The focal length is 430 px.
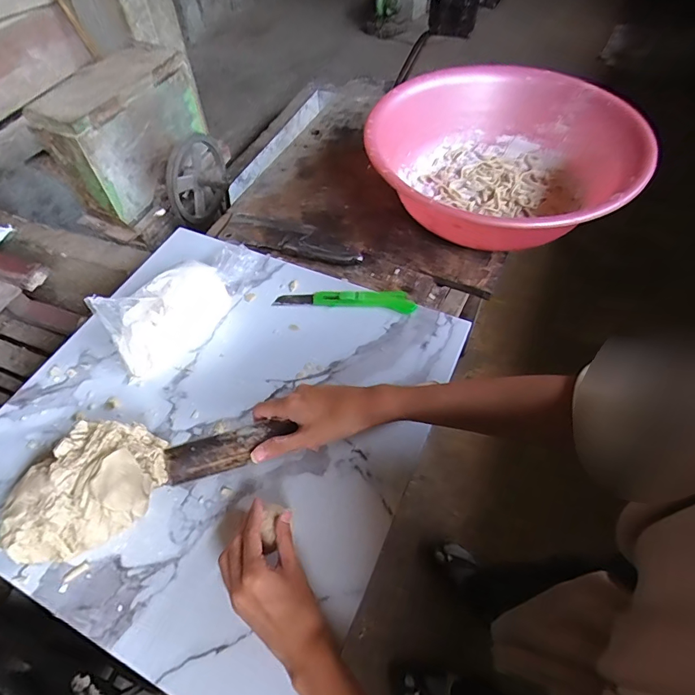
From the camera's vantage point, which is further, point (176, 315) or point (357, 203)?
point (357, 203)

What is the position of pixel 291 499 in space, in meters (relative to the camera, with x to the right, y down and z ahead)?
(-0.060, 0.164, 0.469)

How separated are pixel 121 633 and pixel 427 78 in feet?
2.884

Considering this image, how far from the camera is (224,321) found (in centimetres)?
60.5

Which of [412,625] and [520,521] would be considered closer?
[412,625]

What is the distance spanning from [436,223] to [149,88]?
2.383ft

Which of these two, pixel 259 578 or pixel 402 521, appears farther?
pixel 402 521

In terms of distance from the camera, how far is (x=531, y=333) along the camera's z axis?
1.673 m

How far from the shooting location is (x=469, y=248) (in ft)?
2.189

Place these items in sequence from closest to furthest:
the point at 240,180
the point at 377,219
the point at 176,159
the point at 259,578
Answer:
1. the point at 259,578
2. the point at 377,219
3. the point at 176,159
4. the point at 240,180

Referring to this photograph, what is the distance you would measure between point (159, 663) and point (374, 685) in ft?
2.792

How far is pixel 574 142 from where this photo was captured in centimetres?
72.4

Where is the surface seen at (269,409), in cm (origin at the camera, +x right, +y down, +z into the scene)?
(-7.6, 6.1, 42.6)

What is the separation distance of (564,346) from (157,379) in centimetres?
154.2

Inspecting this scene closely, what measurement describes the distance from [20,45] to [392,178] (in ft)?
5.233

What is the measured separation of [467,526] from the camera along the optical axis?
49.94 inches

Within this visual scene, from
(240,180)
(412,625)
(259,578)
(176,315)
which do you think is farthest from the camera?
(240,180)

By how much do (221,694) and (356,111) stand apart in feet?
3.214

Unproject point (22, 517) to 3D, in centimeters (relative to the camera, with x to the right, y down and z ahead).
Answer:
(-32.6, 17.1, 43.5)

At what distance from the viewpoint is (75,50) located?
1.550 meters

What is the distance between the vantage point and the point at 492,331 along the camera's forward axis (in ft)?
5.386

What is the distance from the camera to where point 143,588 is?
0.427 m

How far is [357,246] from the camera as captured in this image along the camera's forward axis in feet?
2.287
